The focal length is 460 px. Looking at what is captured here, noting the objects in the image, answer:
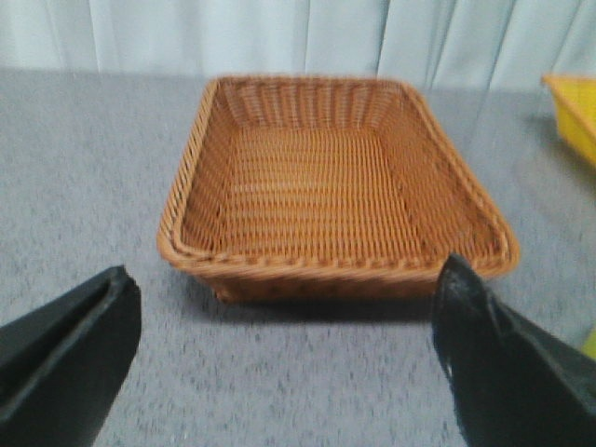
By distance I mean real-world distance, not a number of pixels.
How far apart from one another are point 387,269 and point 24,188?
356 mm

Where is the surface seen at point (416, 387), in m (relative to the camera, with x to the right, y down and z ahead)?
(0.075, 0.118, 0.292)

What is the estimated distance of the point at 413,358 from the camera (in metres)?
0.31

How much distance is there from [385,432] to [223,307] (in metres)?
0.14

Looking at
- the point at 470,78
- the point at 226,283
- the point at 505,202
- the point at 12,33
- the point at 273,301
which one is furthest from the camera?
the point at 470,78

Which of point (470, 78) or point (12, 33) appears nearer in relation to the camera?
point (12, 33)

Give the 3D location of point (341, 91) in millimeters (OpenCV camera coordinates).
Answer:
(51, -134, 550)

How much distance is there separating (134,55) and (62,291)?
45.8cm

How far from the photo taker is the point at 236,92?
1.766ft

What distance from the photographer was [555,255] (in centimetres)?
40.6

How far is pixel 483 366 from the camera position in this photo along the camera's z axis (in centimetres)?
8.5

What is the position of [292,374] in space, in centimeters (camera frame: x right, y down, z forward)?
(-0.4, 11.0, 29.3)

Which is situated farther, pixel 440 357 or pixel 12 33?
pixel 12 33

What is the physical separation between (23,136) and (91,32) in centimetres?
22.4

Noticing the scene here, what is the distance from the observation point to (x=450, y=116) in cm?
64.6

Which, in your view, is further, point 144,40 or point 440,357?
point 144,40

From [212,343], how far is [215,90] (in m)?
0.29

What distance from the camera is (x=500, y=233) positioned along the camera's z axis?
0.32m

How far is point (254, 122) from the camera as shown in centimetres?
55.4

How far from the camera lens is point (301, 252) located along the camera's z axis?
14.66 inches

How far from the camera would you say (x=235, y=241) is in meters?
0.38

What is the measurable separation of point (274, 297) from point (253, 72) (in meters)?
0.49

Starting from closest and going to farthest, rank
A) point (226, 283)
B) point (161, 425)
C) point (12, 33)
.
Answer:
point (161, 425) < point (226, 283) < point (12, 33)
